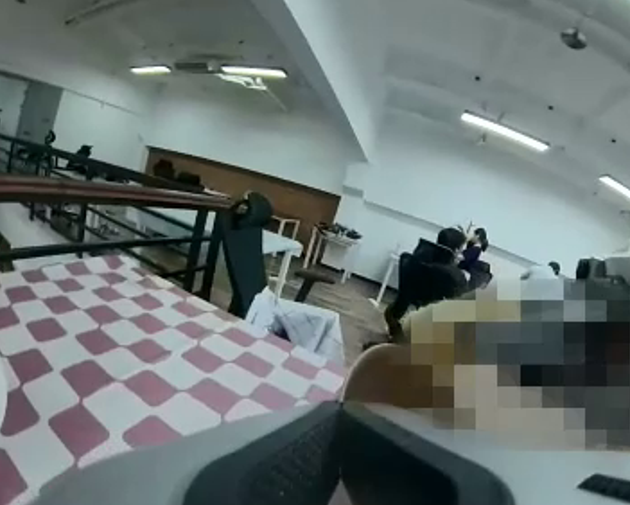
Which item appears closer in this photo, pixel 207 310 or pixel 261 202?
pixel 207 310

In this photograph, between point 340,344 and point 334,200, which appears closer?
point 340,344

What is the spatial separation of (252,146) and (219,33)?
2.218m

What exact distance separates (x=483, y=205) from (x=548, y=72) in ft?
8.063

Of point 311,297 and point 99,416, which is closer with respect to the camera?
point 99,416

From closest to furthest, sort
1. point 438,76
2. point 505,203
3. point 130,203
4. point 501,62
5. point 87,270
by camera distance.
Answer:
point 87,270
point 130,203
point 501,62
point 438,76
point 505,203

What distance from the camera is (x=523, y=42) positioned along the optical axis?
6.581 feet

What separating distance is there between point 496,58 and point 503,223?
2.796 metres

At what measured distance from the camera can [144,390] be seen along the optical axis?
0.400 metres

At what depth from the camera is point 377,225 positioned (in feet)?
15.973

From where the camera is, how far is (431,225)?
4.572 m

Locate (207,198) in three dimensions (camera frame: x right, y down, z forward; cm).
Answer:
(-58.1, -29.3, 141.8)

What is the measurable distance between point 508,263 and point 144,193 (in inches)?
209.60

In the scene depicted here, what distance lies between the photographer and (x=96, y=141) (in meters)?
4.933

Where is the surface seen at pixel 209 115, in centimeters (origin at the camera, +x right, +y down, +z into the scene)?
(-235.1, -301.7, 553.7)

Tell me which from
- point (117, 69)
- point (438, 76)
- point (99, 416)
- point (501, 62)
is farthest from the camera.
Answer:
point (117, 69)

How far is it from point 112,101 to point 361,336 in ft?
22.585

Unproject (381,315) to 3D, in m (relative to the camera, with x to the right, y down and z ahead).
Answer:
(0.888, 0.844, 3.500)

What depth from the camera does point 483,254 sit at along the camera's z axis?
4.362 m

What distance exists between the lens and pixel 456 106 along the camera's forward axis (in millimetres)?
3665

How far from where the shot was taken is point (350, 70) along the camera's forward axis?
241.1cm

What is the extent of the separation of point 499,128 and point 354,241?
109.77 inches

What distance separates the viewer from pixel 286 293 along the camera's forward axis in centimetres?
341.2
